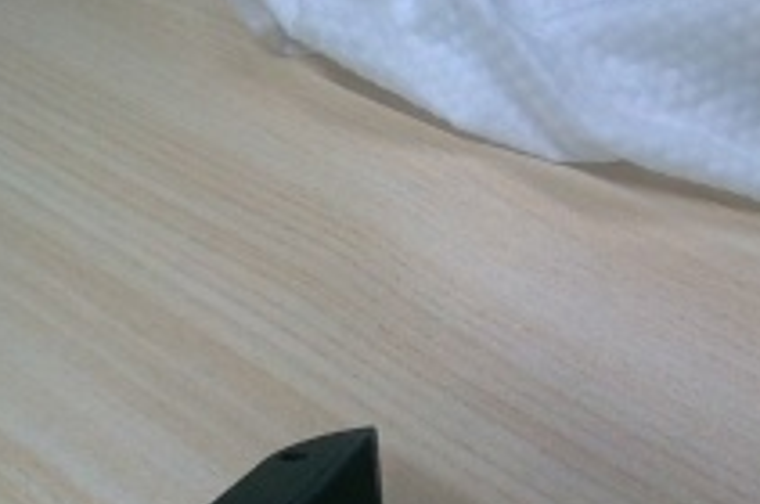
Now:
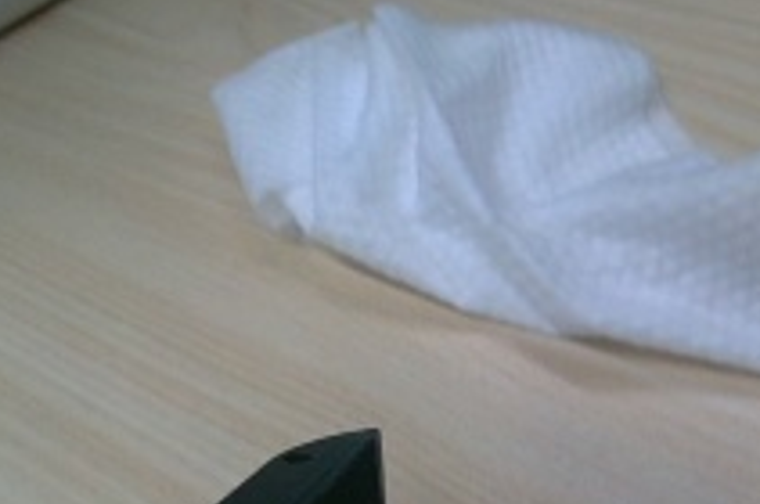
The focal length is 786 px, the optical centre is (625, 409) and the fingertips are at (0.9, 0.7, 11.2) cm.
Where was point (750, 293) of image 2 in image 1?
out of view
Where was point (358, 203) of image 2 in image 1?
out of view
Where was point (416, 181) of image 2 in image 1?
out of view
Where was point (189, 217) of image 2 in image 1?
[159, 23]
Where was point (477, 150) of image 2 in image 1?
out of view
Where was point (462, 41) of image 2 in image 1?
out of view
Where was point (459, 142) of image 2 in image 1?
out of view
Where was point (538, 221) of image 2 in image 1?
[547, 32]
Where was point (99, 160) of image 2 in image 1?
out of view
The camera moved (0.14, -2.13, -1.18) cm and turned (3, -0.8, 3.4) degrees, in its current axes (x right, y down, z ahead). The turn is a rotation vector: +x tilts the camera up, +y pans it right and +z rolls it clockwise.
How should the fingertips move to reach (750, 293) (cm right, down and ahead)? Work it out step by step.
Same point in image 1: out of view, so can't triangulate
Depth ≈ 14.8 cm
Right of the camera = (x − centre x) × depth ÷ focal length = (750 − 625) × 14.8 ÷ 786 = 2.4 cm
Down from the camera = (y − centre y) × depth ÷ focal length = (293 − 409) × 14.8 ÷ 786 = -2.2 cm
Offset = (right, down, depth) − fingertips = (2.4, -2.2, 14.8) − (0.9, 0.7, 11.2) = (1.5, -2.9, 3.6) cm
Between the fingers? no
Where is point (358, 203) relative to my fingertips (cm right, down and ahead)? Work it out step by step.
Same point in image 1: out of view, so can't triangulate
Depth ≈ 15.4 cm
Right of the camera = (x − centre x) × depth ÷ focal length = (358 − 625) × 15.4 ÷ 786 = -5.2 cm
Down from the camera = (y − centre y) × depth ÷ focal length = (203 − 409) × 15.4 ÷ 786 = -4.0 cm
Offset = (right, down, depth) − fingertips = (-5.2, -4.0, 15.4) − (0.9, 0.7, 11.2) = (-6.1, -4.7, 4.2) cm
Between the fingers? no
